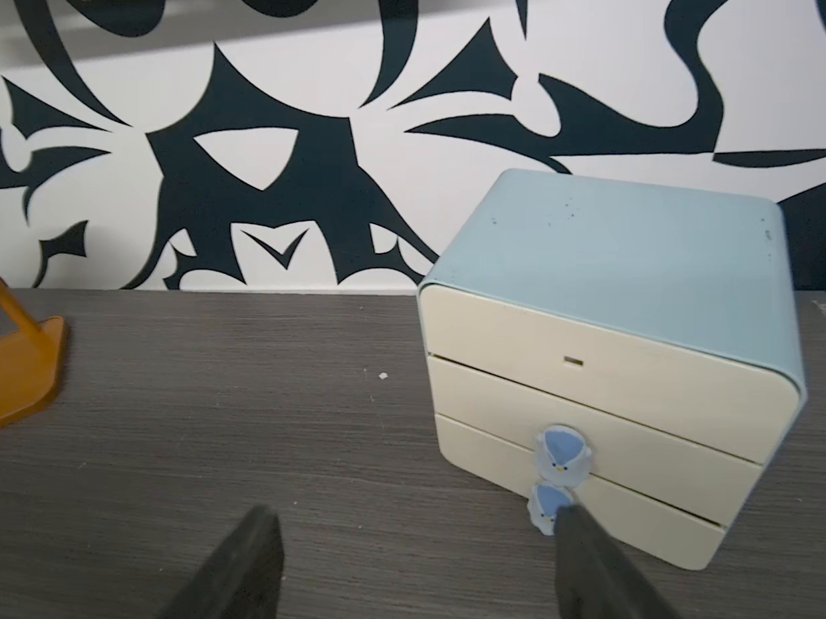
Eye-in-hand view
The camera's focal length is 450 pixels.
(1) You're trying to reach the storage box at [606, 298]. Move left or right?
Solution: right
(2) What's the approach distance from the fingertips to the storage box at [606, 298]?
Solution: 12.4 cm
